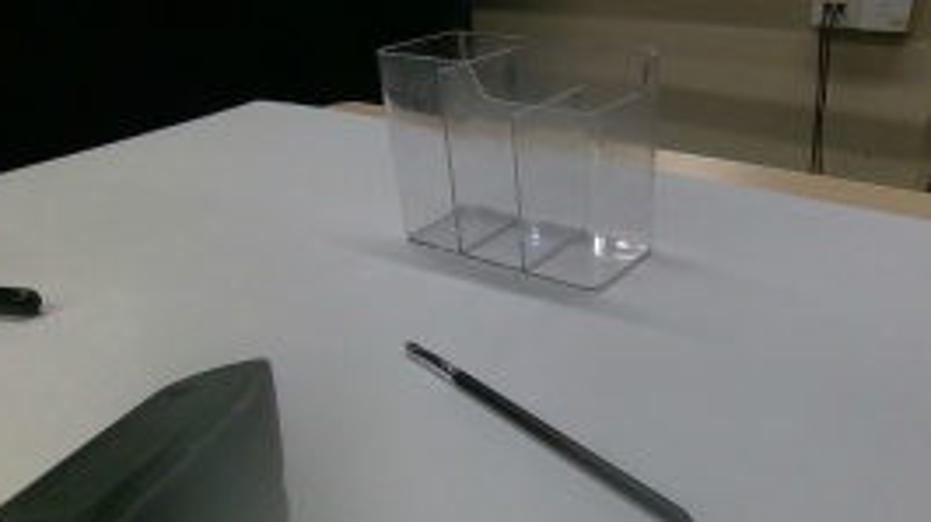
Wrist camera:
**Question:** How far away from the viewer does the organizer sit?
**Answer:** 332 mm.

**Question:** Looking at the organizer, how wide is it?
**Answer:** 129 mm.

